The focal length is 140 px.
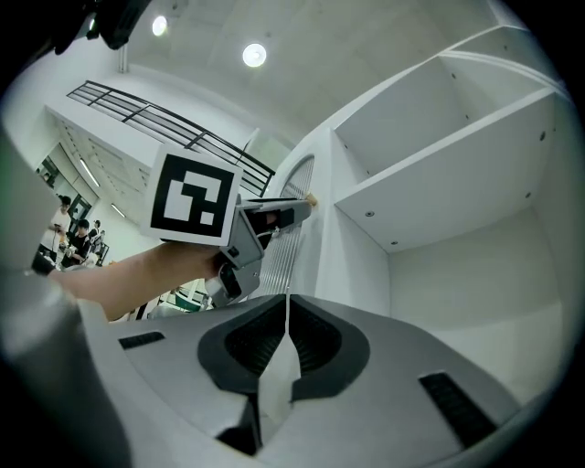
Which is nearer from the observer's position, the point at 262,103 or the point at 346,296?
the point at 346,296

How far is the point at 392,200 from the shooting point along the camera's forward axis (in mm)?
178

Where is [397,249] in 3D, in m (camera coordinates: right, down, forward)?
(0.268, 0.049, 0.294)

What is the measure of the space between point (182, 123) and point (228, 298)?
3.269m

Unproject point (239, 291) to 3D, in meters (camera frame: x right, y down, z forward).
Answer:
(-0.059, 0.071, 0.150)

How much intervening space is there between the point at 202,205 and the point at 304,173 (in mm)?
349

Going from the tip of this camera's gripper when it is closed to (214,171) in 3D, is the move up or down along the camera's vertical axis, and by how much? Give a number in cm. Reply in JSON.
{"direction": "up", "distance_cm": 9.6}

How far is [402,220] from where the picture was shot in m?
0.207

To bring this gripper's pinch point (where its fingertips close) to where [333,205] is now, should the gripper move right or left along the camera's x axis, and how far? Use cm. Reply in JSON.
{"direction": "right", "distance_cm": 7.7}

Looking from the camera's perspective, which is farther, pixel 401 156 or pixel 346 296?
pixel 401 156

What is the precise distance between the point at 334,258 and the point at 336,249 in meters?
0.015

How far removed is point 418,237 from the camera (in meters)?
0.231

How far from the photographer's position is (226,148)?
2.248 metres

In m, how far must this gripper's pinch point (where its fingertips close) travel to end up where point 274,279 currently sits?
0.159

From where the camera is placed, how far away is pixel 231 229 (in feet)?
0.347

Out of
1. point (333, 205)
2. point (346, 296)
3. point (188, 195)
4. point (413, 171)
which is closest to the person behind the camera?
point (188, 195)

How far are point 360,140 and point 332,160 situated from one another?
21.4cm

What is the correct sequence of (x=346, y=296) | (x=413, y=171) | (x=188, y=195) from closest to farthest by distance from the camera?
(x=188, y=195) → (x=413, y=171) → (x=346, y=296)

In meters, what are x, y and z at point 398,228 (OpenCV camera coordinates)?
(0.207, -0.004, 0.226)

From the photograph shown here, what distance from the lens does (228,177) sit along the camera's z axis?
9.6cm

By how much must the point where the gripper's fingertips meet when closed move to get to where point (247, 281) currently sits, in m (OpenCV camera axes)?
(-0.043, 0.008, 0.047)

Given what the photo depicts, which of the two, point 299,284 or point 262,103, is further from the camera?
point 262,103

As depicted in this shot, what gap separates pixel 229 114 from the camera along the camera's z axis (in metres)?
2.702

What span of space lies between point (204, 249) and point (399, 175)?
0.241 m

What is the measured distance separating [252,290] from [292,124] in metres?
4.189

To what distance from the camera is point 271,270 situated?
289 mm

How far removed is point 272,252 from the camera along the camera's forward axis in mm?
320
